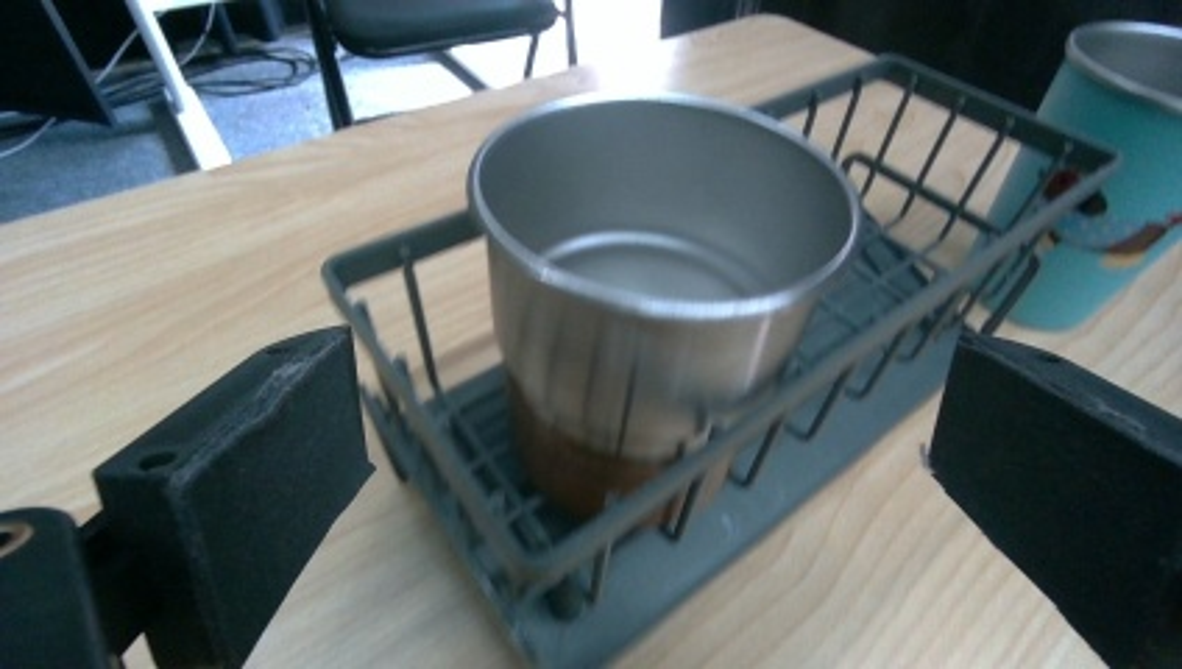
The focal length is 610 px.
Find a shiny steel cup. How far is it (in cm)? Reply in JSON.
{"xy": [667, 213], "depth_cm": 16.8}
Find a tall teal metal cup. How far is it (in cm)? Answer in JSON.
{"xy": [1113, 93], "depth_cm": 21.4}
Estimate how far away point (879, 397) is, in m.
0.233
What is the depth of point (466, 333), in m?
0.270
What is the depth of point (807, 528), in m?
0.214
